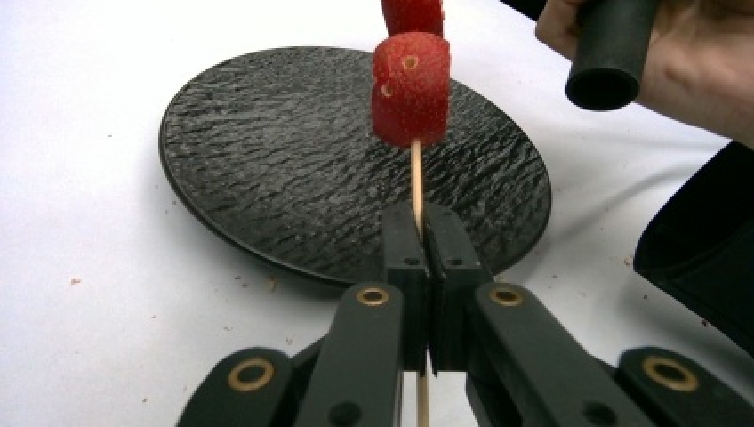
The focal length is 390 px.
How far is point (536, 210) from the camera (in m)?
0.196
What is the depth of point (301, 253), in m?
0.149
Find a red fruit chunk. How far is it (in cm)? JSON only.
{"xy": [411, 56], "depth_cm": 9.9}
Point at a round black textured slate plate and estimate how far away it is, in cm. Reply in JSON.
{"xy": [287, 177], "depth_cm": 19.1}
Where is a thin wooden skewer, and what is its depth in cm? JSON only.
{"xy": [422, 386], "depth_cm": 8.7}
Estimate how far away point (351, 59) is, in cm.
27.7
